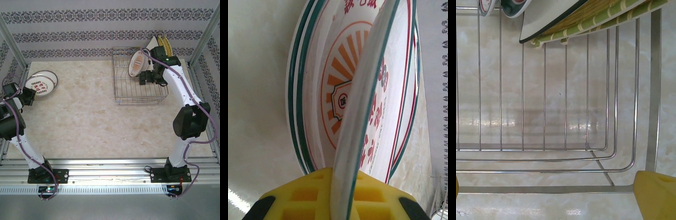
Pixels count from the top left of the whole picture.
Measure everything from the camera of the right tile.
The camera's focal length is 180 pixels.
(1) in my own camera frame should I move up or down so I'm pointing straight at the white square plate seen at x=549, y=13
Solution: Move up in the image.
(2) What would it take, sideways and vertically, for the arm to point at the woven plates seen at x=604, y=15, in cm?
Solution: Translate 5 centimetres right and 8 centimetres up.
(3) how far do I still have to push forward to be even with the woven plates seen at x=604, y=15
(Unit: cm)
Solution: 11 centimetres in the pointing direction.
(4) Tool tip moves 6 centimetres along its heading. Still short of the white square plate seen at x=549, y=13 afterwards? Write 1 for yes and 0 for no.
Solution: 1
